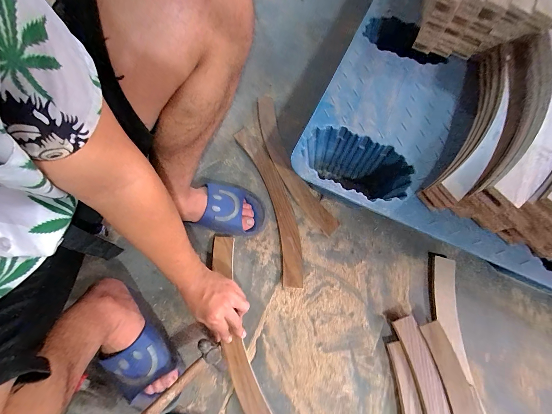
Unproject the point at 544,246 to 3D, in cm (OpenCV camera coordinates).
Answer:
(46.7, 6.8, 43.0)

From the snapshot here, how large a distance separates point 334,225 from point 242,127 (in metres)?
0.372

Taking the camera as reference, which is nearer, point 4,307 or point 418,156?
point 4,307

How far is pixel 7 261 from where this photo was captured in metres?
0.218

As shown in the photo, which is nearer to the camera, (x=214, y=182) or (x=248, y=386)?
(x=248, y=386)

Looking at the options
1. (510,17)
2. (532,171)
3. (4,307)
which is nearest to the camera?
(4,307)

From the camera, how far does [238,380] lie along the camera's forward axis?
49.1cm

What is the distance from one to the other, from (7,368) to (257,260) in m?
0.415

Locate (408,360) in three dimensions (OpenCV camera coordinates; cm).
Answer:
(26.6, 30.8, 49.6)

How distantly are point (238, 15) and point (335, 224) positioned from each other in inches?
18.24

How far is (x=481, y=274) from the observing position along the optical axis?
1.875ft

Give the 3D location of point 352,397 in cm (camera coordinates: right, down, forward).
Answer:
(15.3, 38.0, 49.3)

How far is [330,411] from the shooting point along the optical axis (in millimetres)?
485

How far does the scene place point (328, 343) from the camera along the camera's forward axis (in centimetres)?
52.4

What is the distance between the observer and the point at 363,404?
48.9 cm

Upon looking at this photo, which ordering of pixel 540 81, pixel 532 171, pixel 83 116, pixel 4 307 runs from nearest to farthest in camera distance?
1. pixel 83 116
2. pixel 4 307
3. pixel 532 171
4. pixel 540 81

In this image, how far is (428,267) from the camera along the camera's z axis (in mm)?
575

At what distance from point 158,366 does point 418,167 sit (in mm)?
645

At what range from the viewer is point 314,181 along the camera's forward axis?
502mm

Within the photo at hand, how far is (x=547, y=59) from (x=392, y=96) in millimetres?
267

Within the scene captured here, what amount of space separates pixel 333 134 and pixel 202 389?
600 millimetres

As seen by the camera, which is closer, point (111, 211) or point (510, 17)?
point (111, 211)

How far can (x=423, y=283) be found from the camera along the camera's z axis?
565 mm
